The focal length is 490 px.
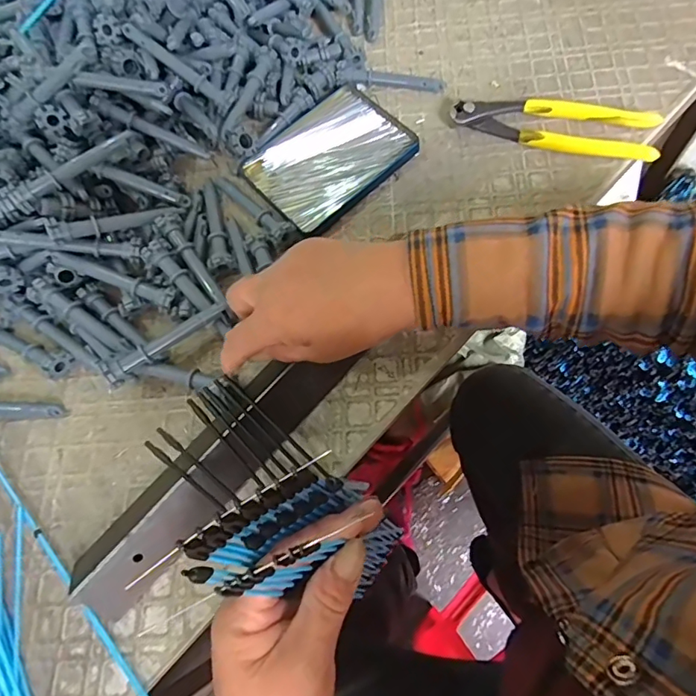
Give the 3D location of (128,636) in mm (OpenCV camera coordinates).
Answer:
(-134, 178, 326)

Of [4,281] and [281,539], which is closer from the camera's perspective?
[281,539]

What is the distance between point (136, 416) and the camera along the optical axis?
373 millimetres

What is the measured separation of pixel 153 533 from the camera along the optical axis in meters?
0.324

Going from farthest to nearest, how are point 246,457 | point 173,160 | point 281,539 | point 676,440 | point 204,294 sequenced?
point 676,440
point 173,160
point 204,294
point 246,457
point 281,539

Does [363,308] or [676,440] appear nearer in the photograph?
[363,308]

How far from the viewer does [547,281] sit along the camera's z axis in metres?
0.252

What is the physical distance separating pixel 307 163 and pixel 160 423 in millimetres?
240

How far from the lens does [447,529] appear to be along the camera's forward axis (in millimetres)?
1013

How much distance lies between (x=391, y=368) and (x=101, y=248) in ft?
0.770

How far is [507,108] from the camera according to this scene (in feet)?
1.302

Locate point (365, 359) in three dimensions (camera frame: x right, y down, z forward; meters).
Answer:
(0.014, 0.007, 0.359)

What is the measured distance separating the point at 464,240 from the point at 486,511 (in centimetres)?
48.2

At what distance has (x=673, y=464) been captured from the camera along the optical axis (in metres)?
0.864

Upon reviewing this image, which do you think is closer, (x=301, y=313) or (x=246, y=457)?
(x=301, y=313)

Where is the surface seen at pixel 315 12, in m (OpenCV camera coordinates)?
(-0.030, -0.322, 0.460)

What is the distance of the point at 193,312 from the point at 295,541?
7.69 inches

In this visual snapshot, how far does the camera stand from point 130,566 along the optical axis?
325mm

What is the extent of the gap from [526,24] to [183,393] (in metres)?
0.443

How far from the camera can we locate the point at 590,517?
1.526 ft

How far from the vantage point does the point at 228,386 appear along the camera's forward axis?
0.337 meters

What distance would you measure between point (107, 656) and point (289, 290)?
0.252m

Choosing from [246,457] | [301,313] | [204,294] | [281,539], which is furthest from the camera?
[204,294]
